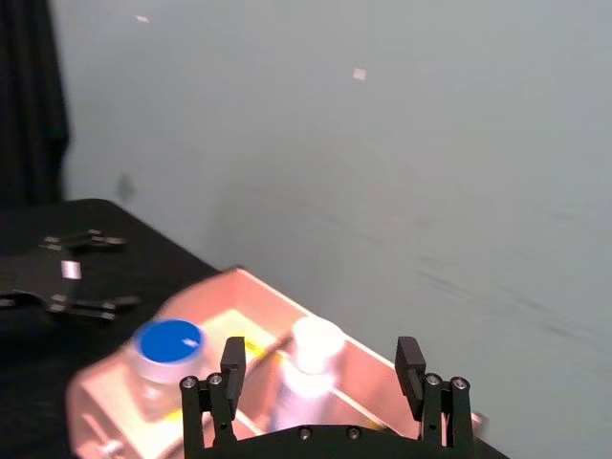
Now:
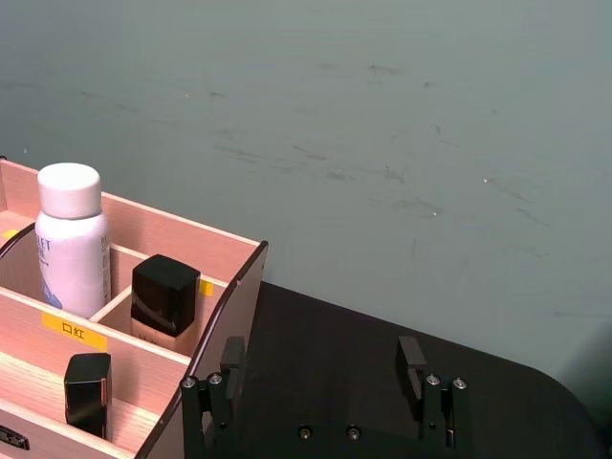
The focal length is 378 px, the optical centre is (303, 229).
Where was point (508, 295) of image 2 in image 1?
out of view
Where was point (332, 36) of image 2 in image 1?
[572, 188]
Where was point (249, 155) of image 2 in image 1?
[449, 285]
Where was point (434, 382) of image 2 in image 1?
on the gripper
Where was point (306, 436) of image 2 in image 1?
on the gripper
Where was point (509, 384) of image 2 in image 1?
out of view
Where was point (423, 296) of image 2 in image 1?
out of view
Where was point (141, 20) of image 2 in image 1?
[365, 151]
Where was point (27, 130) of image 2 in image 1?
[246, 224]
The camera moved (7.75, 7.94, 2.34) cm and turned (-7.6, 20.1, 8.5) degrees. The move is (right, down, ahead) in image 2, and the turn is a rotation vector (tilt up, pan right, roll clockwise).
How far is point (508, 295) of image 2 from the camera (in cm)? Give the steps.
In image 1: out of view, so can't triangulate
Depth ≈ 45.6 cm
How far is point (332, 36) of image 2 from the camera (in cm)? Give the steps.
In image 1: (572, 188)
Lens distortion: small
With the camera's turn undone = (572, 188) rotated by (7.6, -20.1, -8.5) degrees = (400, 121)
Parallax in y = 121 - 36 = 85 px
Pixels from centre = 121 - 229 = -108 px
Depth = (focal length · move down - pixels from centre · move ahead) / parallax = (378 · 7.94 - (-108) · 2.34) / 85 = (3001.32 - (-252.72)) / 85 = 3254.04 / 85 = 38.3 cm
